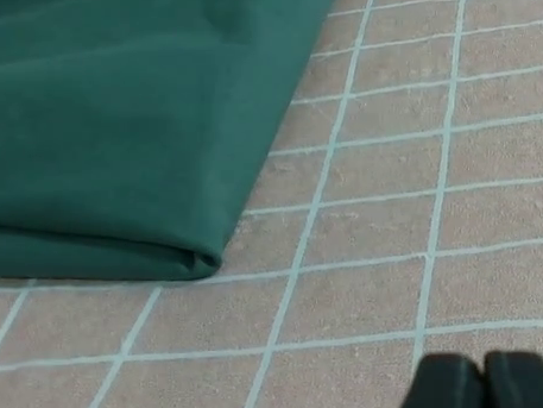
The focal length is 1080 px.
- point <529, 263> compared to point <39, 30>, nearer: point <529, 263>
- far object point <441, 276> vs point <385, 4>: point <385, 4>
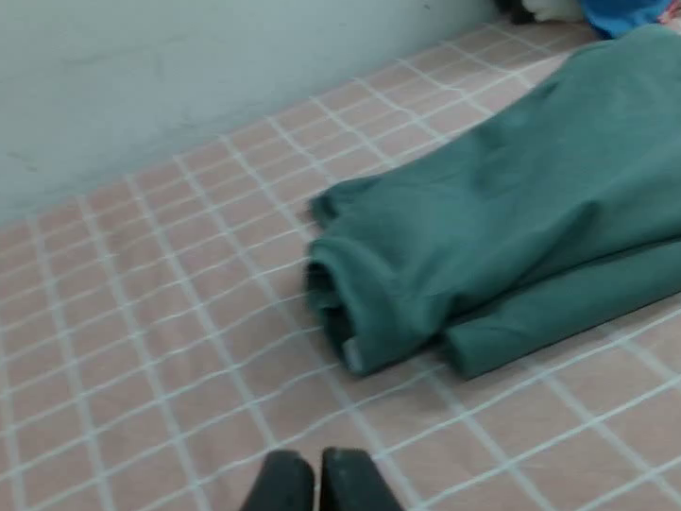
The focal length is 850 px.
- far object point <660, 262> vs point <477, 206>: point <477, 206>
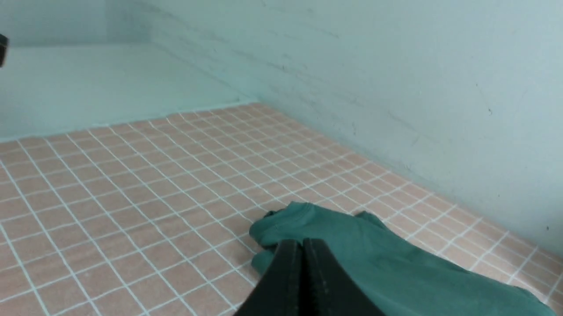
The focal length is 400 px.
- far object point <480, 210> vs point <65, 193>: point <480, 210>
